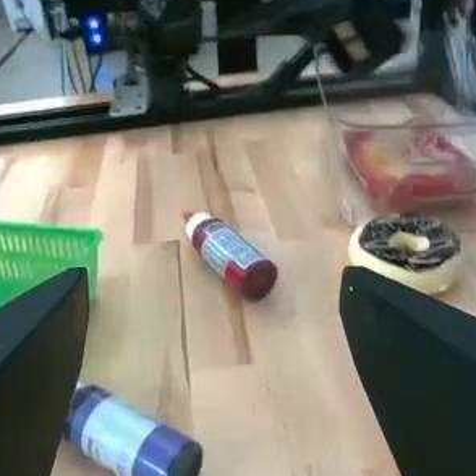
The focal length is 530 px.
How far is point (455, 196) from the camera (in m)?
0.440
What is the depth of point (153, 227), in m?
0.504
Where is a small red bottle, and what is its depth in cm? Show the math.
Pixel: (243, 267)
Endpoints: (213, 268), (241, 236)
Apparent span = √((241 - 213)² + (268 - 236)²) = 43 px
Physical span ≈ 3.3 cm
Distance from the camera = focal length × physical span / apparent span = 530 × 3.3 / 43 = 40.7 cm
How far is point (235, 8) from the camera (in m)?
1.019
